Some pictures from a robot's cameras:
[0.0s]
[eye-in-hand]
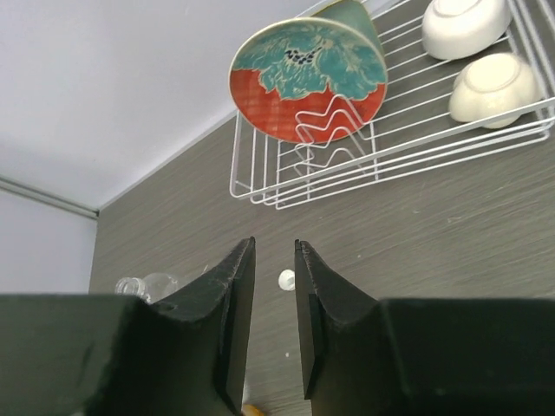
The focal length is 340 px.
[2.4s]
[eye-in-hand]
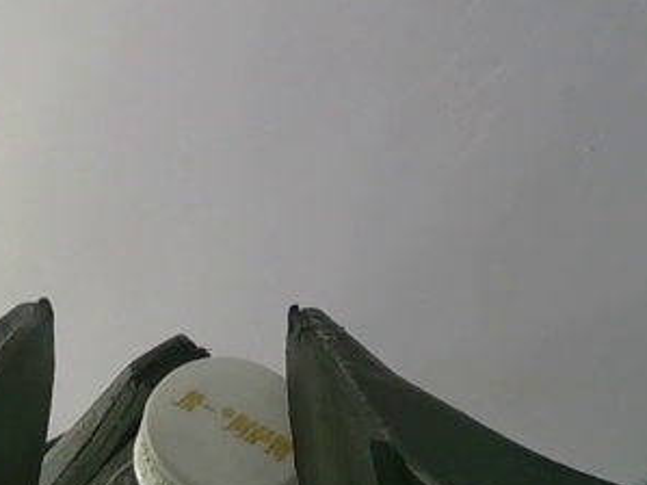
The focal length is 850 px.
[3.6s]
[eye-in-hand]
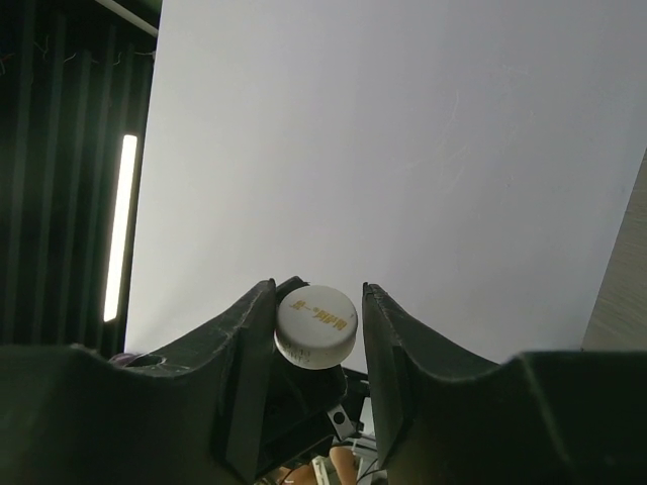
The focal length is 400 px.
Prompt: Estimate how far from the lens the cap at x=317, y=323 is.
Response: 5.6 inches

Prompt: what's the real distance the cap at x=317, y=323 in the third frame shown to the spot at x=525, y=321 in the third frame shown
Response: 28.5 inches

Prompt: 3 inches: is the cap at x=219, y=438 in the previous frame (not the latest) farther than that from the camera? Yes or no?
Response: yes

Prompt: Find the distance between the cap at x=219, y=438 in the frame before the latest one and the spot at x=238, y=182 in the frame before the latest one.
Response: 26.5 inches

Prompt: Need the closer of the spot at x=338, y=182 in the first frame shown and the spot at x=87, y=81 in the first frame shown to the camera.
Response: the spot at x=338, y=182 in the first frame shown

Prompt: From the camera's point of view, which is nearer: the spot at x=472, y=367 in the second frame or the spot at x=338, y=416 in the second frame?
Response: the spot at x=338, y=416 in the second frame

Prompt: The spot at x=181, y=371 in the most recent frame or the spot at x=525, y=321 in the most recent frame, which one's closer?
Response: the spot at x=181, y=371 in the most recent frame

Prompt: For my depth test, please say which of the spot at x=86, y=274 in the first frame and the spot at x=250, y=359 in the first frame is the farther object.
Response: the spot at x=86, y=274 in the first frame

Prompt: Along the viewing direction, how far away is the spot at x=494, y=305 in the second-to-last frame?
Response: 31.5 inches

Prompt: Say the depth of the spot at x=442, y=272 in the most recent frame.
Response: 30.2 inches

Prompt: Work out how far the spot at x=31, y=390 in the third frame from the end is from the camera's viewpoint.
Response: 1.1 inches

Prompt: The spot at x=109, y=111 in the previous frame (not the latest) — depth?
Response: 31.7 inches

